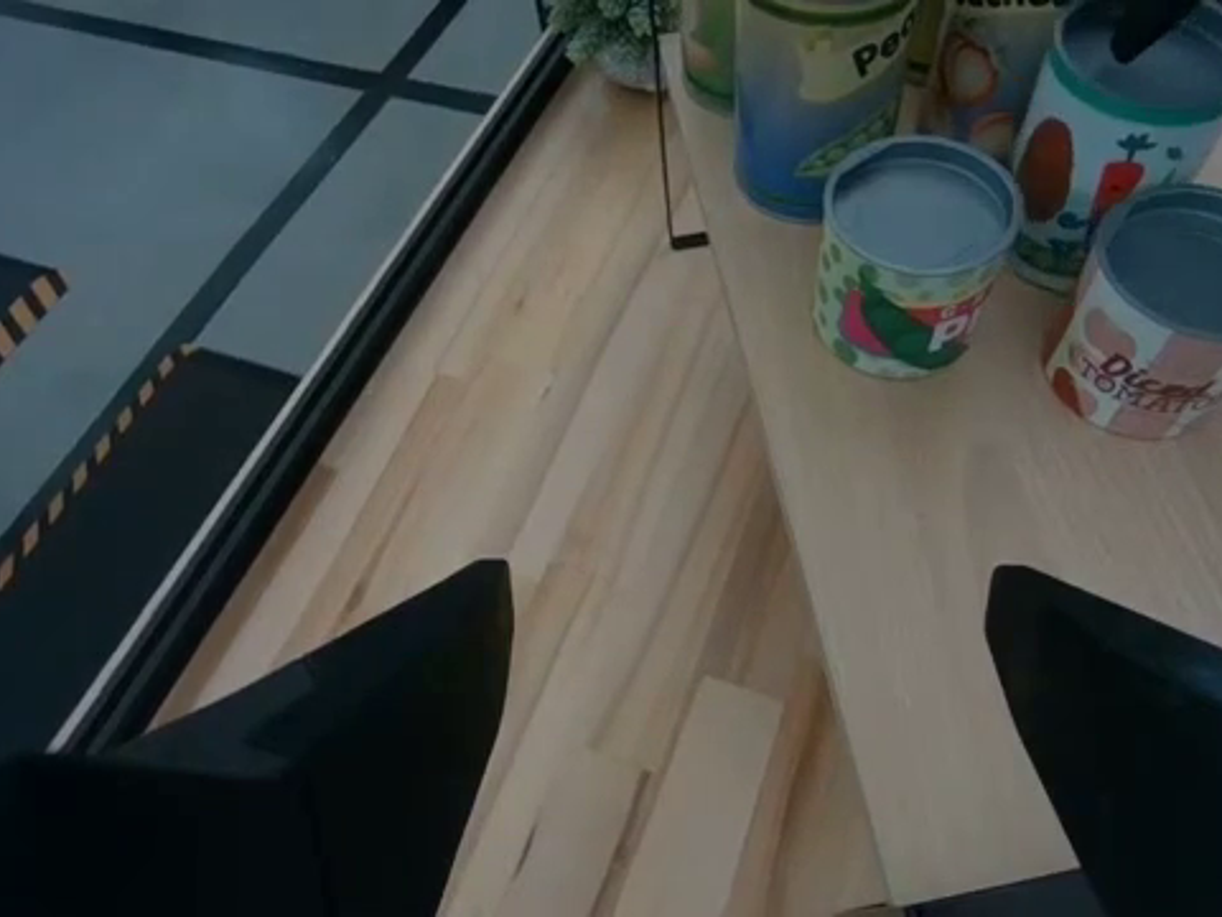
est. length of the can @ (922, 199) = 83mm
